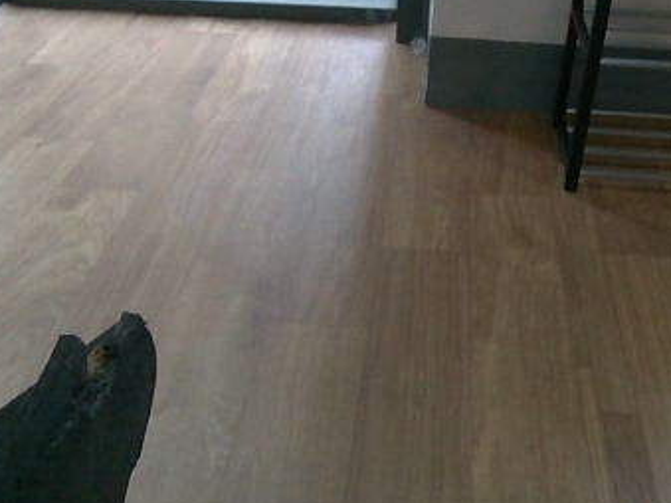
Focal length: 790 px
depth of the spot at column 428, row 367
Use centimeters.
Approximately 79.0 cm.
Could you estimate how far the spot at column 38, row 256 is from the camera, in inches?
Approximately 37.1 in.
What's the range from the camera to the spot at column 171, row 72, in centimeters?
Approximately 133.8 cm.
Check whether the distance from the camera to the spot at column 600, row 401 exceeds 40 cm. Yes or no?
Yes.
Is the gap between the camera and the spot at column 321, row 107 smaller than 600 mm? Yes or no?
No.
